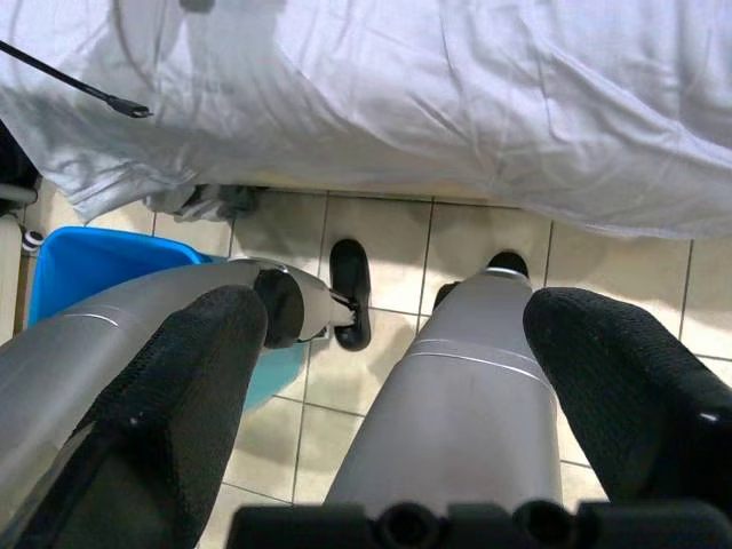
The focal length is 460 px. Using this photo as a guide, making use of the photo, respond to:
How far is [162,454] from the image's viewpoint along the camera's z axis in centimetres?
6.0

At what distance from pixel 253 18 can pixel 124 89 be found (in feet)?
0.46

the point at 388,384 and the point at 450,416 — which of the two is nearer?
the point at 450,416

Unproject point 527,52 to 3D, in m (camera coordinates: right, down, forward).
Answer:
(0.100, -0.134, 0.285)

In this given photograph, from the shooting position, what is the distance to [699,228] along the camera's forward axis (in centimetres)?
37.6

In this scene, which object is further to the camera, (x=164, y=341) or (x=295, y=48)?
(x=295, y=48)

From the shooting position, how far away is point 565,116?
0.984 feet

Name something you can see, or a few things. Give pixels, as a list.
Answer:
- blue bin (81, 256)

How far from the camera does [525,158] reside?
13.06 inches

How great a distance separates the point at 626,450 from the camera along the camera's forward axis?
0.07 meters

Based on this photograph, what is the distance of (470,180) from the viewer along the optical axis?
0.40 m

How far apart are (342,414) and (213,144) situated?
1.656ft

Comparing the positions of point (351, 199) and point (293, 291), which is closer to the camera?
point (293, 291)

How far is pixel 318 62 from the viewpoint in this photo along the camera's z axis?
0.33 m

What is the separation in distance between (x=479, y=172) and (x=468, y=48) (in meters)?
0.10

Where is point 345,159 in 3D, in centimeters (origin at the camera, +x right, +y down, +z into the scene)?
(-1.8, -9.7, 40.9)

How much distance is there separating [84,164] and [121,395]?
0.56m

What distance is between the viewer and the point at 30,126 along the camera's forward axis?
482 mm
